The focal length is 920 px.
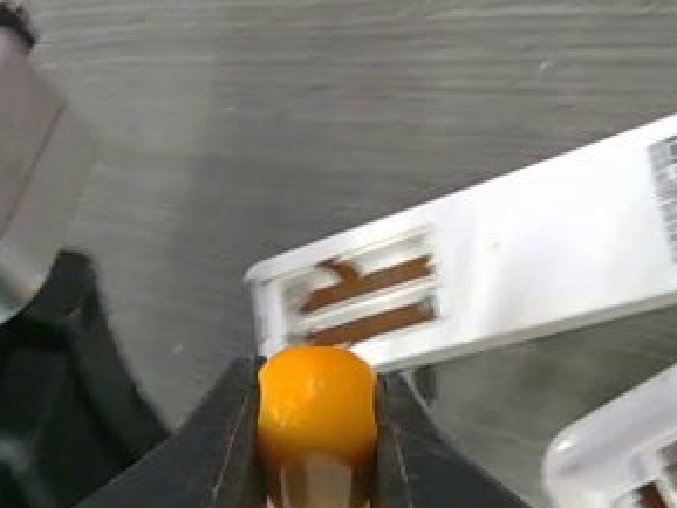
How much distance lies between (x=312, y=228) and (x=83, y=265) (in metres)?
0.088

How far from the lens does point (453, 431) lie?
9.01 inches

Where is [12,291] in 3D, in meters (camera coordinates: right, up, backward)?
(-0.043, -0.005, -0.122)

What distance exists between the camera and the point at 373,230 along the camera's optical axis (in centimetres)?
22.6

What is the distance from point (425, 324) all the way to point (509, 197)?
0.036m

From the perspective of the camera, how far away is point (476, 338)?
205 mm

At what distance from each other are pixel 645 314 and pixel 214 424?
12.2cm

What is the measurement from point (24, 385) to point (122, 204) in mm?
157

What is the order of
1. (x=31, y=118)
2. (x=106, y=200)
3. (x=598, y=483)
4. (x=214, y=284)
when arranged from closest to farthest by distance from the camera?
1. (x=31, y=118)
2. (x=598, y=483)
3. (x=214, y=284)
4. (x=106, y=200)

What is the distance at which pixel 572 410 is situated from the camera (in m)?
0.211

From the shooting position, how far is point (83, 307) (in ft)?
0.606

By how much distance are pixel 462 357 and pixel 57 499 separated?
4.16 inches

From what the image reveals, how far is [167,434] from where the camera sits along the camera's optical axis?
0.220 meters

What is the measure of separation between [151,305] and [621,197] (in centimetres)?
16.9

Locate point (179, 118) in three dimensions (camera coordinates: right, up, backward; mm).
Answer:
(-53, 45, -304)

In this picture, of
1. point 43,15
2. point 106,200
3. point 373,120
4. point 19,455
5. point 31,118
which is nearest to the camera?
point 31,118

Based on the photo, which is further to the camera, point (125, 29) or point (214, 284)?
point (125, 29)

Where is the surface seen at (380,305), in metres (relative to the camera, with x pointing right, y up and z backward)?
(0.010, -0.013, -0.227)

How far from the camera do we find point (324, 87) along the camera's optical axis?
0.877ft

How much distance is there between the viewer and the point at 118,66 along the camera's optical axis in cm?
32.7

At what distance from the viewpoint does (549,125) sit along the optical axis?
222 mm

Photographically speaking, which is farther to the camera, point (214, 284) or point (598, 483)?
point (214, 284)

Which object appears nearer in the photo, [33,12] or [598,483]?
[598,483]
